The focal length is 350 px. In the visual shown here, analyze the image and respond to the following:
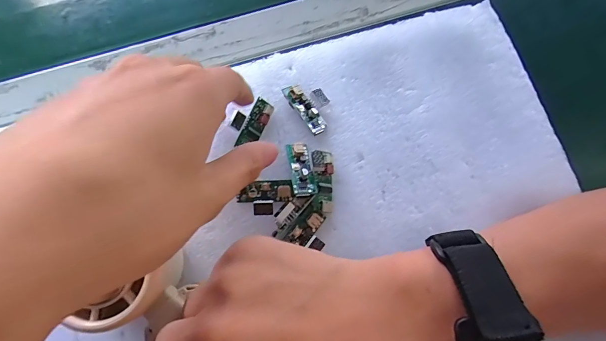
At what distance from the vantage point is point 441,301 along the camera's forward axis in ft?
0.510

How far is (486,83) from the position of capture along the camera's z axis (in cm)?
24.6

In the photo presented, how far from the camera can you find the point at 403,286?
0.159 m

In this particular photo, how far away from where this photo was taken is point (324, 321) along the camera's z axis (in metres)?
0.144

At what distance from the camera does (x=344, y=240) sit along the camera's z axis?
0.220m

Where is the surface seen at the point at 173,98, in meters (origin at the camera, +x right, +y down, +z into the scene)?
(-0.045, -0.025, 0.122)

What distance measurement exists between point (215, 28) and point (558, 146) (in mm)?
271

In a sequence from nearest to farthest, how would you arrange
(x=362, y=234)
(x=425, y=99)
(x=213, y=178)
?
(x=213, y=178) → (x=362, y=234) → (x=425, y=99)

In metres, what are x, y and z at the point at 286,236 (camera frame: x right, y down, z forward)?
(-0.010, 0.041, 0.214)

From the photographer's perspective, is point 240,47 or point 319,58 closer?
point 319,58

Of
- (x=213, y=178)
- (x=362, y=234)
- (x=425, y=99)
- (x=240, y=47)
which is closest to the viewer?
(x=213, y=178)

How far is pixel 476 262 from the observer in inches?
6.23

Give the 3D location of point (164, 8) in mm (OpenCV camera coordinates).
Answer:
(-121, -141, 304)

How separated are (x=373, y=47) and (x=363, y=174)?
9.4 centimetres

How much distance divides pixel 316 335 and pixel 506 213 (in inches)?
6.23

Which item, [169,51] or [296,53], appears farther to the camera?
[169,51]

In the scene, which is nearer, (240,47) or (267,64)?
(267,64)

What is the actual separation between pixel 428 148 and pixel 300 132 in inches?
3.43

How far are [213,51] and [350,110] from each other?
0.128 metres

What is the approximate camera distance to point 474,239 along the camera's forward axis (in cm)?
17.3

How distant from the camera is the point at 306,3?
0.293 m

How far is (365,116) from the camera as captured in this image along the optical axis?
24.1 cm

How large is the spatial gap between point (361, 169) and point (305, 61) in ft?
0.286
